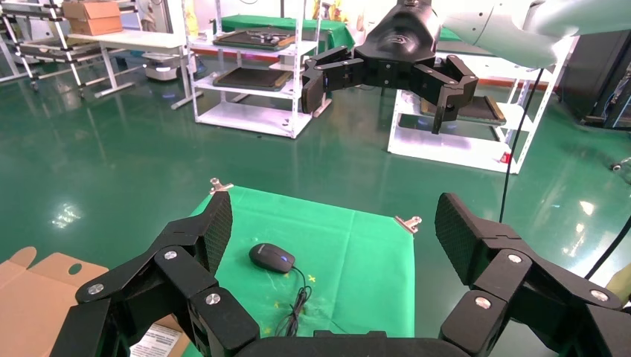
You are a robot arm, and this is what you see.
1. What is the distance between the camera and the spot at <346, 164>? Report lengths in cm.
Around 244.5cm.
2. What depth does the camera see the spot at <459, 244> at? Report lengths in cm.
Around 13.5cm.
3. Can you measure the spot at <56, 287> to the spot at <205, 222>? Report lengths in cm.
Around 67.2cm.
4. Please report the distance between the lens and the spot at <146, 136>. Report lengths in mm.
Around 2655mm.
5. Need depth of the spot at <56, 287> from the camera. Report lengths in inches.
Around 23.6in.
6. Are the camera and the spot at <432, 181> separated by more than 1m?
Yep.
